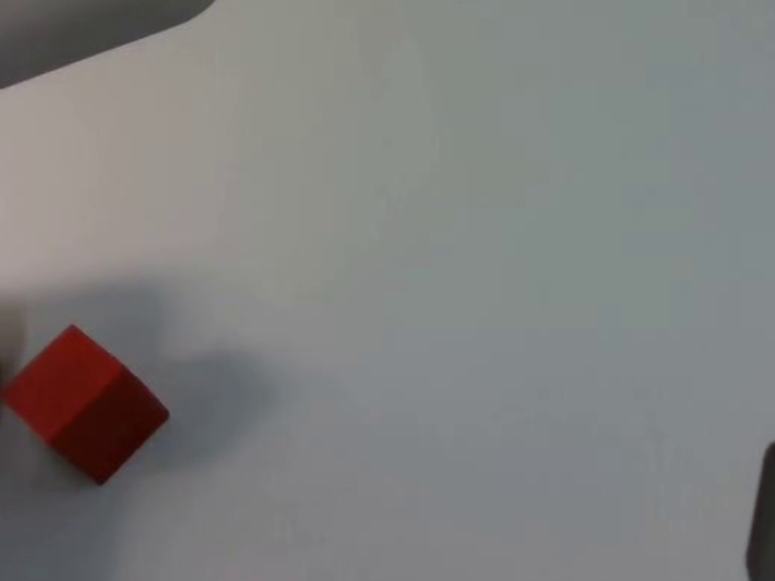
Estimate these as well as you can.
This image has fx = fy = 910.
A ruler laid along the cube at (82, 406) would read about 2.7 inches.
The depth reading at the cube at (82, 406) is 17.3 inches.
